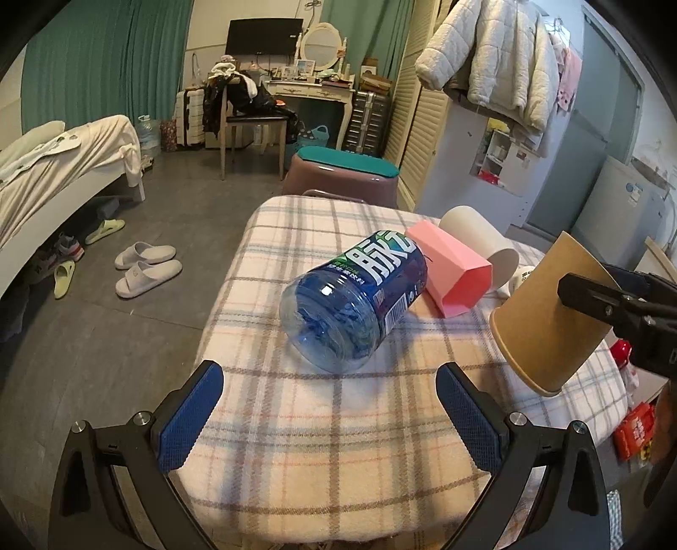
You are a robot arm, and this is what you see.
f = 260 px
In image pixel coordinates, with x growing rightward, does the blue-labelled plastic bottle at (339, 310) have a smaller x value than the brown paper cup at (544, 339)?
yes
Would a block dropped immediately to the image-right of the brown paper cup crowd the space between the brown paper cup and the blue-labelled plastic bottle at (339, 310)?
no
